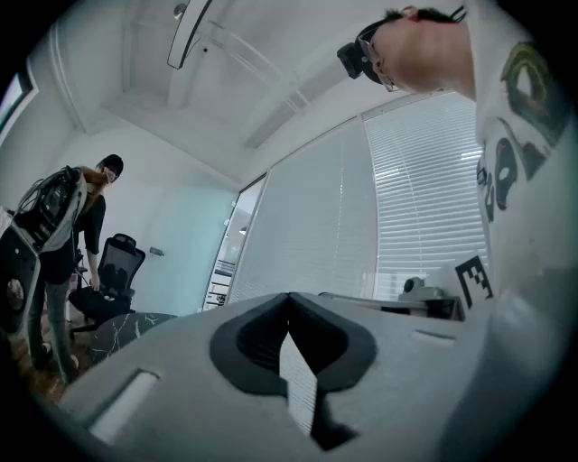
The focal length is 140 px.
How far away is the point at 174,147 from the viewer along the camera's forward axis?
1.66m

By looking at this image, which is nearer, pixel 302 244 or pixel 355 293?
pixel 355 293

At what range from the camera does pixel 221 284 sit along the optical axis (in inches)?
85.25

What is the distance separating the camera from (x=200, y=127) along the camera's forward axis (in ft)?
6.55

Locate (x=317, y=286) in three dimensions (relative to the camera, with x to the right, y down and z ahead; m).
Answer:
(0.139, 0.285, 0.609)

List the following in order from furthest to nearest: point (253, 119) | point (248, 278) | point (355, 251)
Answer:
point (253, 119)
point (248, 278)
point (355, 251)

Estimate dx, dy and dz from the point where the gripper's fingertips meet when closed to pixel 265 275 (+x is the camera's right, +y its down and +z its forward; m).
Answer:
(-0.167, 0.290, 0.803)

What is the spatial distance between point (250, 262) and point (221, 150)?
7.602 ft

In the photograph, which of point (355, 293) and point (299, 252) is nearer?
point (355, 293)

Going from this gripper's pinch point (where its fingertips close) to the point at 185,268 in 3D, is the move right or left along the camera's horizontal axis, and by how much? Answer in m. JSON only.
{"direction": "left", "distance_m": 1.467}

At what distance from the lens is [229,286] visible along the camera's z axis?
1.20 m

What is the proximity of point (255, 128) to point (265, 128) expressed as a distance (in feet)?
0.70

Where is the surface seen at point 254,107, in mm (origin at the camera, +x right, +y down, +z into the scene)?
(-606, -2140, 1965)

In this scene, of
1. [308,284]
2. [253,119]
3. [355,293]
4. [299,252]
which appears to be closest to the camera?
[355,293]

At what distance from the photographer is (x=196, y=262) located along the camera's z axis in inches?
69.44

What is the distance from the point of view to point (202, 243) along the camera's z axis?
73.67 inches

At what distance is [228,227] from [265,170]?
112.4 centimetres

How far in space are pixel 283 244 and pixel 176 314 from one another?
1.97 metres

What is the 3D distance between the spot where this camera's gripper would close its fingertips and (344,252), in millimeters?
539

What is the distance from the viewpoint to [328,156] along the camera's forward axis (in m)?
0.94

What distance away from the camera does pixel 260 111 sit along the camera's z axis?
202.9 cm

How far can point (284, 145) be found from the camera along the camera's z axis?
1.61 meters

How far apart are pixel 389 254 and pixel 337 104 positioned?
62.54 inches

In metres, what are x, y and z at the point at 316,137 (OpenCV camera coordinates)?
(0.270, -0.844, 1.149)

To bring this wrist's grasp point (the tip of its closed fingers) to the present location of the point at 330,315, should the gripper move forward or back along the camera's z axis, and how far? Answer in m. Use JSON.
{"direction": "back", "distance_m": 0.039}

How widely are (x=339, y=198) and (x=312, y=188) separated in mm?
254

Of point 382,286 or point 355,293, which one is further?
point 355,293
